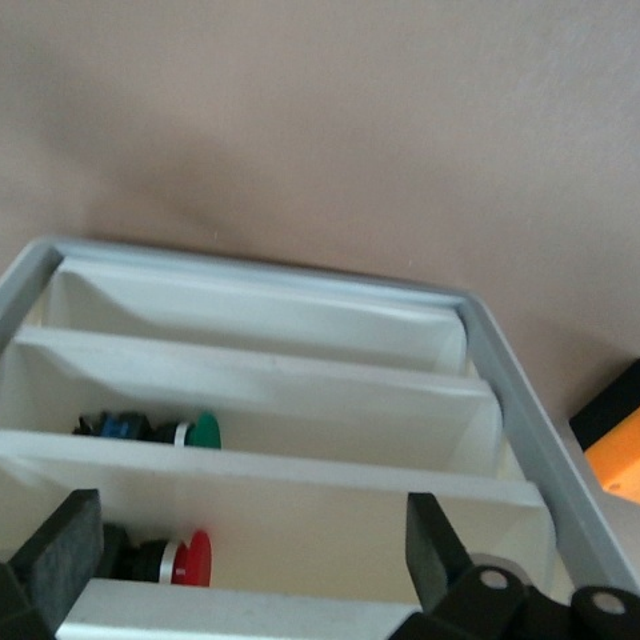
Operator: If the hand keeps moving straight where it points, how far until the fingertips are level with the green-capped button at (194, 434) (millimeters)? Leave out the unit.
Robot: 120
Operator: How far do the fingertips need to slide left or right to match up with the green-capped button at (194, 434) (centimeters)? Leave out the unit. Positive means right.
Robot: -4
